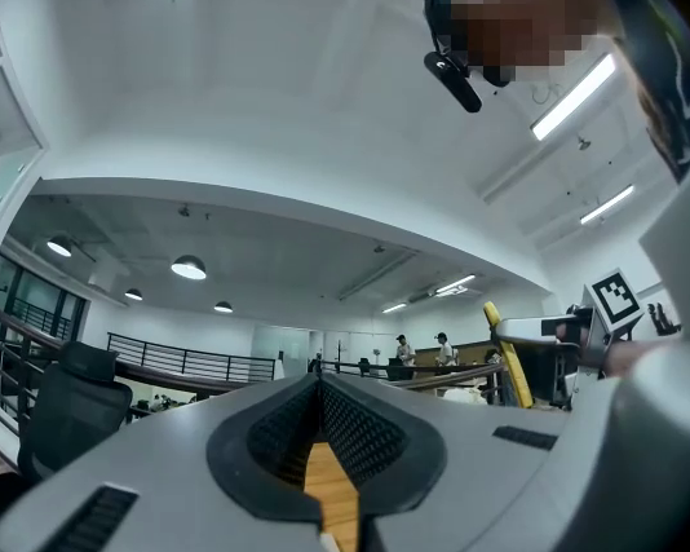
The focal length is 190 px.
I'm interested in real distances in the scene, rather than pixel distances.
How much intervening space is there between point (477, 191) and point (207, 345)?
8.124 metres

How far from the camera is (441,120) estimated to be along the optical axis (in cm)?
209.5

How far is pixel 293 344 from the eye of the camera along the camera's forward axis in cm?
683.3

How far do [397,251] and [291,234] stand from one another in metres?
2.506

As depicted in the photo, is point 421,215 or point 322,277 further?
point 322,277

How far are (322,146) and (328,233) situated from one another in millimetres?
2348

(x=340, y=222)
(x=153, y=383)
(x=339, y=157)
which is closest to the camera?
(x=153, y=383)

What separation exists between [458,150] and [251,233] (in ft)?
13.023

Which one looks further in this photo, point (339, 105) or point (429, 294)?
point (429, 294)

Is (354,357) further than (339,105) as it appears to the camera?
Yes

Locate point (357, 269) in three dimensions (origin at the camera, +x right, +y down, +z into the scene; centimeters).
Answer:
(34.5, -18.1, 546.2)

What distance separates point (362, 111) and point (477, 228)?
2.043 meters

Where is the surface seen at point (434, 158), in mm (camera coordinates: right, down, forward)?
(1379, -1753, 2616)

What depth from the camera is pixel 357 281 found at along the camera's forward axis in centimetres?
609.7

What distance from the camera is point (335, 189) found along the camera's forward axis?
4.806ft

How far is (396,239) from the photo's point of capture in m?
1.716

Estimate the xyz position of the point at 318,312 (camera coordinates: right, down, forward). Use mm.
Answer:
(-949, 1319, 6943)

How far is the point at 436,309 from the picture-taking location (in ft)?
20.343

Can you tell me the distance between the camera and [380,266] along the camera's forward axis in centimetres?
535.9

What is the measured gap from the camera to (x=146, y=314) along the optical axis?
444.2 cm

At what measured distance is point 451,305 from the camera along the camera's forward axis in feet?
19.084

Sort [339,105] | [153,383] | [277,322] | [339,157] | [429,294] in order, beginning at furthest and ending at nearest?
[277,322] → [429,294] → [339,105] → [339,157] → [153,383]

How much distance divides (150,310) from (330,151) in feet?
23.777
